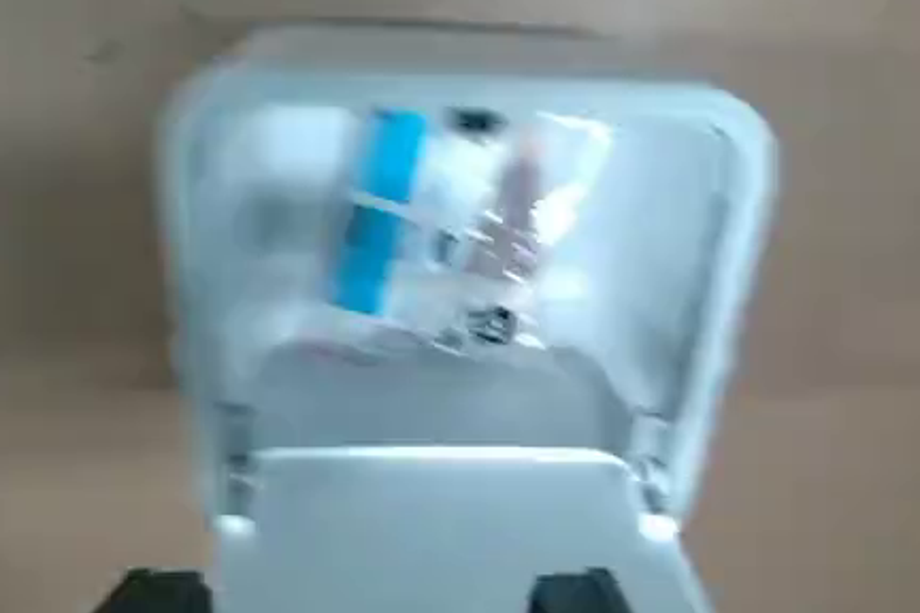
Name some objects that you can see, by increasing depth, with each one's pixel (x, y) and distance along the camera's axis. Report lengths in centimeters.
- blue strip: [392, 156], 30.6 cm
- clear plastic bag: [448, 233], 32.1 cm
- blue strip: [373, 235], 32.2 cm

